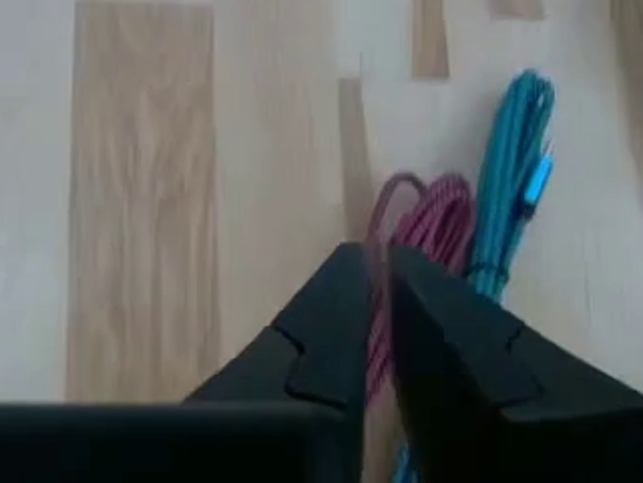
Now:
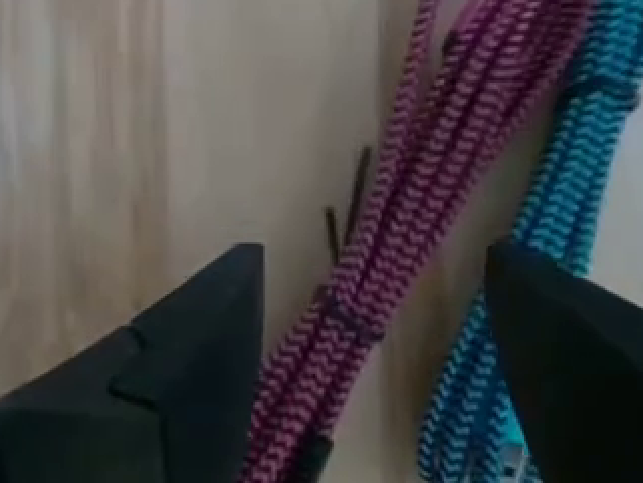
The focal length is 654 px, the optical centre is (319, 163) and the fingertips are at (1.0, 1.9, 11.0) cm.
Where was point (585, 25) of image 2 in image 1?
[472, 230]
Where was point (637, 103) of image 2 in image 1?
[509, 278]
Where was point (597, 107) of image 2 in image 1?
[484, 280]
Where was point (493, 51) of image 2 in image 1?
[415, 252]
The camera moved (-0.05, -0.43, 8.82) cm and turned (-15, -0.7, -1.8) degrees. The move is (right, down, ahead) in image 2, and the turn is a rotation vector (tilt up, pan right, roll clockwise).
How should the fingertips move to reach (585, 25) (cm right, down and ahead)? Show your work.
Same point in image 1: (472, 230)
Lens distortion: small
Without the rotation = (472, 230) rotated by (15, 0.7, 1.8) degrees = (482, 63)
Shift in x = 482 - 585 = -103 px
Pixels from centre = 482 - 319 = 163 px
Depth = (focal length · move right - pixels from centre · move ahead) / shift = (654 · (-0.05) - 163 · 8.82) / (-103) = (-32.7 - 1437.66) / (-103) = -1470.36 / (-103) = 14.3 cm
Right of the camera = (x - centre x) · depth / focal length = (585 - 319) · 14.3 / 654 = 5.8 cm
Down from the camera = (y - centre y) · depth / focal length = (25 - 163) · 14.3 / 654 = -3.0 cm
Offset = (right, down, depth) - fingertips = (5.8, -3.0, 14.3) - (1.0, 1.9, 11.0) = (4.8, -4.9, 3.3) cm
Between the fingers? no
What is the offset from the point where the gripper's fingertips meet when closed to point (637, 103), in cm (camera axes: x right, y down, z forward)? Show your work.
Same point in image 1: (509, 278)
Lens distortion: small
Without the rotation = (509, 278) rotated by (15, 0.7, 1.8) degrees = (514, 112)
Shift in x = 514 - 637 = -123 px
Pixels from centre = 514 - 319 = 195 px
Depth = (focal length · move right - pixels from centre · move ahead) / shift = (654 · (-0.05) - 195 · 8.82) / (-123) = (-32.7 - 1719.9) / (-123) = -1752.6 / (-123) = 14.2 cm
Right of the camera = (x - centre x) · depth / focal length = (637 - 319) · 14.2 / 654 = 6.9 cm
Down from the camera = (y - centre y) · depth / focal length = (103 - 163) · 14.2 / 654 = -1.3 cm
Offset = (right, down, depth) - fingertips = (6.9, -1.3, 14.2) - (1.0, 1.9, 11.0) = (5.9, -3.2, 3.2) cm
Between the fingers? no
